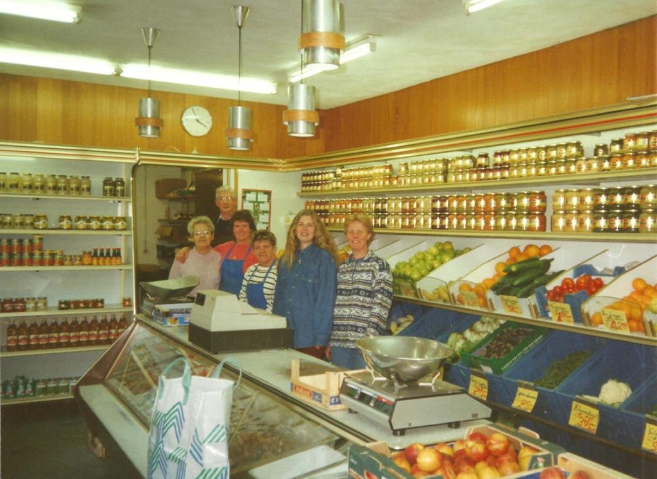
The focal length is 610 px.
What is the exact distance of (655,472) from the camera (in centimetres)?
346

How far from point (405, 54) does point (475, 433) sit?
4297 mm

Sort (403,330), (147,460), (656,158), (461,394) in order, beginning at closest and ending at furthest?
(461,394), (147,460), (656,158), (403,330)

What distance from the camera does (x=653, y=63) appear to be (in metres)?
4.46

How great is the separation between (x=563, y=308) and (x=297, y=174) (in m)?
4.45

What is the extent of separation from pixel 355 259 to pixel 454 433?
2567 mm

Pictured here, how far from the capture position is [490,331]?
15.9ft

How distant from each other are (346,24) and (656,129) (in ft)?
7.92

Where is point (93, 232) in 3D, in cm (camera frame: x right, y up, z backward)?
(-248, 7, -646)

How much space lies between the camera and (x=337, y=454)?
2217 mm

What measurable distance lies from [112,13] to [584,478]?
4.52 m

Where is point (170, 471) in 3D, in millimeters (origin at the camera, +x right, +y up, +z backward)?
(-611, -897, -2363)

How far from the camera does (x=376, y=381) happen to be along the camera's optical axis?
228 centimetres

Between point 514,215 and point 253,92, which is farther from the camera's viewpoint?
point 253,92

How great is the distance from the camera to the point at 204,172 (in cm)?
747

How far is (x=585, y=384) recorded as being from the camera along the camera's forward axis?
386cm

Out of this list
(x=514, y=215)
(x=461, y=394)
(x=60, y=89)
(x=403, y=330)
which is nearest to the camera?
(x=461, y=394)

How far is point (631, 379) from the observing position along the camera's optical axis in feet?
12.9

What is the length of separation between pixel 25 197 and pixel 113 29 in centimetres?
221

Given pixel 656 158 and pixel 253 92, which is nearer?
pixel 656 158

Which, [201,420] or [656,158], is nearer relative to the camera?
[201,420]

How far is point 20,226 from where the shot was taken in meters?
6.26

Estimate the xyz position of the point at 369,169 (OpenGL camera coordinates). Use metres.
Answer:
(0.42, 0.72, -6.34)
